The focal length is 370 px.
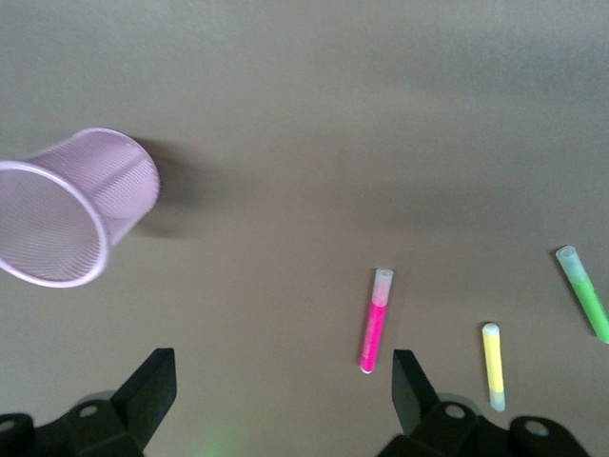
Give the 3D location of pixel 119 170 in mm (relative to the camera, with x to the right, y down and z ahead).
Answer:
(-134, -44, 262)

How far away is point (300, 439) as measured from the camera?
0.479 m

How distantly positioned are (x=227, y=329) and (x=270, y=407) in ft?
0.427

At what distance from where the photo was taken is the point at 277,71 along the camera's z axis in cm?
26.8

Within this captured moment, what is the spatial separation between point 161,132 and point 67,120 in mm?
75

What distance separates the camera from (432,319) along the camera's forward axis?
0.375 m

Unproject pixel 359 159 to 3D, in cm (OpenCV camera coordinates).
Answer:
(4.2, -5.9, 29.8)

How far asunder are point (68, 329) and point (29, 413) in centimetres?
17.5

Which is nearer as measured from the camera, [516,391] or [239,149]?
[239,149]

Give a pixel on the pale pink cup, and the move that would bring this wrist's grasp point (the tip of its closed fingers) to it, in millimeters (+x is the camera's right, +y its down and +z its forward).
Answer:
(68, 204), offset (-192, -86, 145)

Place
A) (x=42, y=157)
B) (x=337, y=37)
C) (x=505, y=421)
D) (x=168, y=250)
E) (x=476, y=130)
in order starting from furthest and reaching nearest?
(x=505, y=421), (x=168, y=250), (x=476, y=130), (x=337, y=37), (x=42, y=157)

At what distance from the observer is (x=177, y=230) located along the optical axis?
0.335 metres

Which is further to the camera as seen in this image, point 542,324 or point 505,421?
point 505,421

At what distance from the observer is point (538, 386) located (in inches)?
16.37

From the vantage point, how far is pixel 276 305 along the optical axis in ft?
1.223

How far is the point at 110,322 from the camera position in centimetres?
39.1

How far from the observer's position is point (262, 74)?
0.269 m

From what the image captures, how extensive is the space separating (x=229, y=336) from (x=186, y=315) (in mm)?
51
